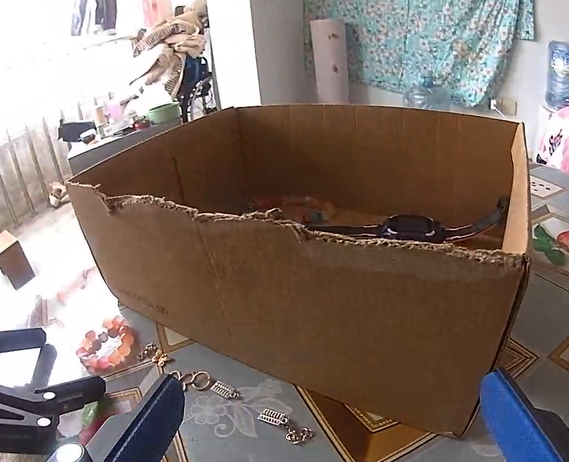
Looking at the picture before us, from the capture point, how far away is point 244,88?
1.927 metres

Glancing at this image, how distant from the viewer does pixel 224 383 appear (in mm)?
211

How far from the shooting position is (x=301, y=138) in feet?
1.242

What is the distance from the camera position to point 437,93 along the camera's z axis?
1839 mm

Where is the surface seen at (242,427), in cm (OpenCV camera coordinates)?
(-2.6, 10.7, 18.1)

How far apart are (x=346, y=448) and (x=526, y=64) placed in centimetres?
221.9

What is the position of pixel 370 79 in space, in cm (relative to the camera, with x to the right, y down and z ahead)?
(50.6, -96.5, 212.3)

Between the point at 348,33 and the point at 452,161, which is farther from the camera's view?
the point at 348,33

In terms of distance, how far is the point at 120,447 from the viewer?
2.76 inches

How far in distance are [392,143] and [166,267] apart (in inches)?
8.99

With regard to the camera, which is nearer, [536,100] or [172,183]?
[172,183]

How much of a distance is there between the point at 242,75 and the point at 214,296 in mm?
1930

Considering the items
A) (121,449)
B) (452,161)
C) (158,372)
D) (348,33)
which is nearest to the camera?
(121,449)

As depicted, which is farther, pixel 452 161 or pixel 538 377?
pixel 452 161

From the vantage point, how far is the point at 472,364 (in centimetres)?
12.2

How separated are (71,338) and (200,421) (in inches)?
6.19

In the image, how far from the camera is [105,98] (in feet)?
8.235

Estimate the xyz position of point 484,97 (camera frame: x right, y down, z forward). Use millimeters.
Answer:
(1111, -809, 1790)

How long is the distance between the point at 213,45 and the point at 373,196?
1916mm

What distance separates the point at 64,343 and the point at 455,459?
0.299 m

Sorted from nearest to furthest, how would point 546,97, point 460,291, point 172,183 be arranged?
1. point 460,291
2. point 172,183
3. point 546,97

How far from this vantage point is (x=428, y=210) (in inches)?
13.04

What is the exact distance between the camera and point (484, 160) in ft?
0.915
